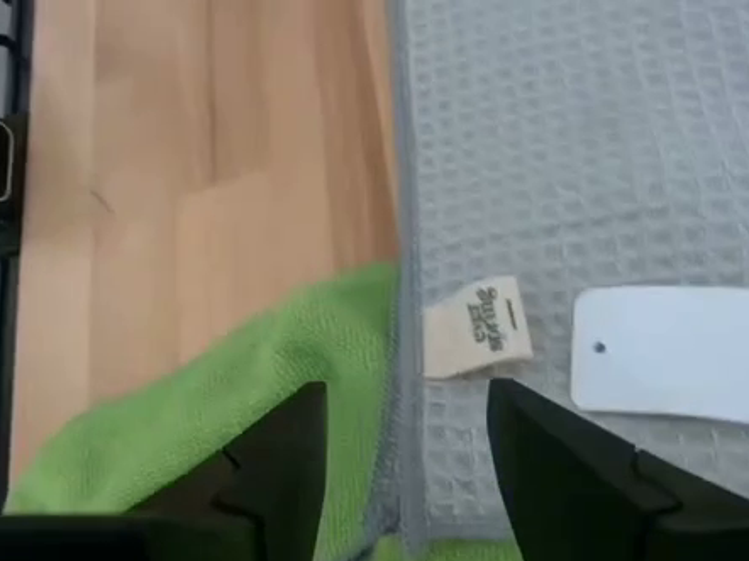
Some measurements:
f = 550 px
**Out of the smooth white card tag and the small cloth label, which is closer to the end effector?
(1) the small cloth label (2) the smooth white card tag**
1

